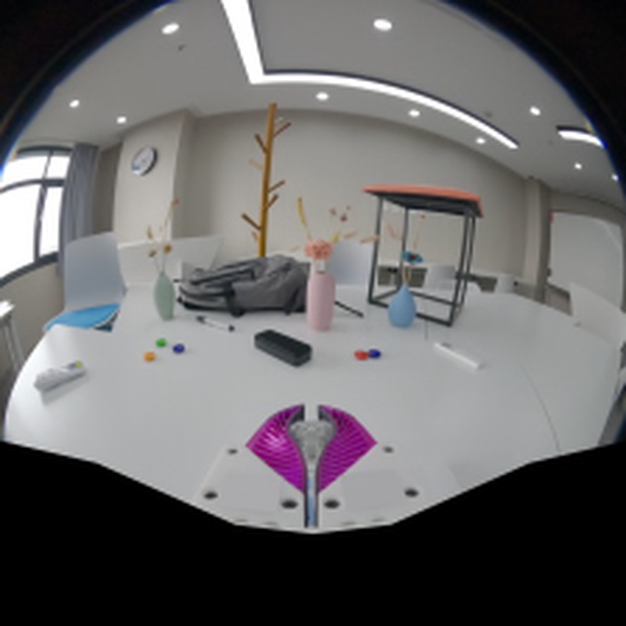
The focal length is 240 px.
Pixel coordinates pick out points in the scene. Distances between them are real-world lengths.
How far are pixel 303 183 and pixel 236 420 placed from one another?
9.151 ft

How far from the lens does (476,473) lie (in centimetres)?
20.8

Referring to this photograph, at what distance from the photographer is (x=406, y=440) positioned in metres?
0.29

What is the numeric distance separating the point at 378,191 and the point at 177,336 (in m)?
0.78

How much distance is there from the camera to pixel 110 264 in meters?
0.90

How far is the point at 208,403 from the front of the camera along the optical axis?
1.138 ft

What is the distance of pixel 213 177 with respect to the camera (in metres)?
2.43

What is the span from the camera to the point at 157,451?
0.23 m

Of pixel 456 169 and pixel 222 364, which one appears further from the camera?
pixel 456 169

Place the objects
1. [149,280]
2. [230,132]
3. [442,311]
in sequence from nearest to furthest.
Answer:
[442,311], [149,280], [230,132]

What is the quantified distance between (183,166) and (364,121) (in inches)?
90.41

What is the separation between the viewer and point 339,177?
2.56 m

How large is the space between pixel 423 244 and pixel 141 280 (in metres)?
3.13

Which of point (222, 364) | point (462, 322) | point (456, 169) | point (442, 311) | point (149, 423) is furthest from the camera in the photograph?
point (456, 169)

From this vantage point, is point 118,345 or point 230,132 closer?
point 118,345

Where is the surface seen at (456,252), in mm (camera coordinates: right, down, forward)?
(2011, -830, 2933)

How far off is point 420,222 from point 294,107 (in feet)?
7.21

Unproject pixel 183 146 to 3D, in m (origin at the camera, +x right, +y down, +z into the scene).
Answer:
(-1.528, -1.939, 2.040)

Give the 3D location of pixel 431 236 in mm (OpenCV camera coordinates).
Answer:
(1558, -1001, 2845)

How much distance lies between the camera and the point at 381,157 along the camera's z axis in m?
2.50

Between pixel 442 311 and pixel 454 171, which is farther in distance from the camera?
pixel 454 171

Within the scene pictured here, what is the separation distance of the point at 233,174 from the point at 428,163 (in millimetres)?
2505

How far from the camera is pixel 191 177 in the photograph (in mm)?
2397
